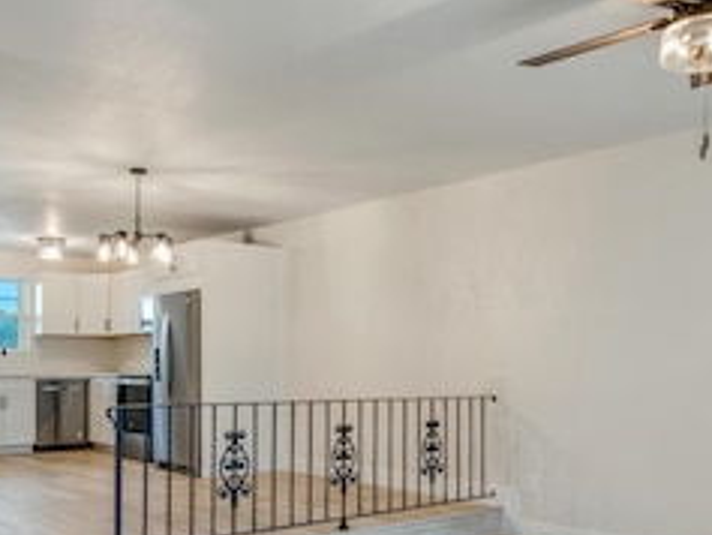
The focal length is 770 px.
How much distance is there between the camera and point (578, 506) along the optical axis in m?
5.07

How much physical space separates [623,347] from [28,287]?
7.01 m

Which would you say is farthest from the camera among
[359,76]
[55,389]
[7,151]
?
[55,389]

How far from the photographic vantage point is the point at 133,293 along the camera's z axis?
8.77 metres

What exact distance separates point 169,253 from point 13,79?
258cm

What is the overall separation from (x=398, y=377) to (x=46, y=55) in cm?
375

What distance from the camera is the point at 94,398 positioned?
908cm

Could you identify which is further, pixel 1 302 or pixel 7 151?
pixel 1 302

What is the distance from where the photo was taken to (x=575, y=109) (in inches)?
177

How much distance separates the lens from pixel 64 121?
4542mm

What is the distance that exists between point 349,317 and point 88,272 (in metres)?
4.38

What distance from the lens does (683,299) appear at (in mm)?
4775

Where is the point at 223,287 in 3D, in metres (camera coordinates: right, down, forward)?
(-1.22, 0.23, 7.11)

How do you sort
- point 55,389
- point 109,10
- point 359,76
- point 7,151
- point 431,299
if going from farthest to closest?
1. point 55,389
2. point 431,299
3. point 7,151
4. point 359,76
5. point 109,10

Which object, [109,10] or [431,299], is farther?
[431,299]

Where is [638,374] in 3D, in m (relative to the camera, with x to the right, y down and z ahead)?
(1.78, 0.71, 4.91)

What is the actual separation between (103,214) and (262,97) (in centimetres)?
337

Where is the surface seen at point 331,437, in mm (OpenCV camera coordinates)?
(-223, 1547, 6736)

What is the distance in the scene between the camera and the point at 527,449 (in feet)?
17.8

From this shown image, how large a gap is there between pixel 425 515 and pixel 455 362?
1.31 m

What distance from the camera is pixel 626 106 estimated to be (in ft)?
14.6

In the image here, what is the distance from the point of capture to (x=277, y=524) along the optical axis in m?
4.72

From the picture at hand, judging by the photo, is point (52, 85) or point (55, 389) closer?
point (52, 85)
